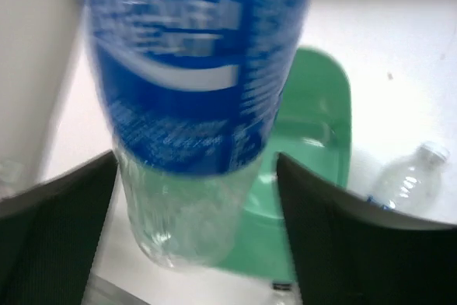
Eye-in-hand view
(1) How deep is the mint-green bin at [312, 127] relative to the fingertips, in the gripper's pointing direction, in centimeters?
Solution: 20.7 centimetres.
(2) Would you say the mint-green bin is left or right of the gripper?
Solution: Right.
